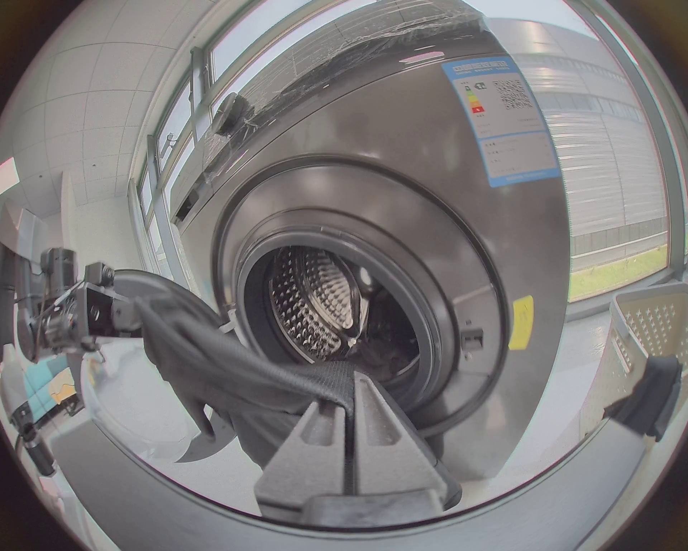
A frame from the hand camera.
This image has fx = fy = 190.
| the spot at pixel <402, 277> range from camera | 6.5 inches |
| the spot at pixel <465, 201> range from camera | 4.7 inches |
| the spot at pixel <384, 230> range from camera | 6.3 inches |
